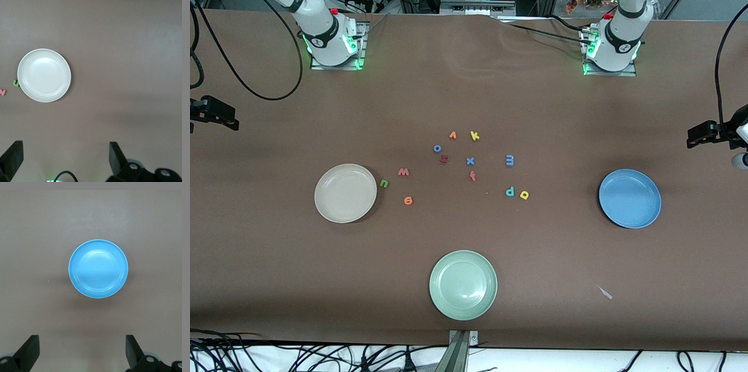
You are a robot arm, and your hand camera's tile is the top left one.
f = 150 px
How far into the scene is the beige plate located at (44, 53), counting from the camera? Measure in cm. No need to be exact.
54 cm.
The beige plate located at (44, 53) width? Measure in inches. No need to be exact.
8 in.
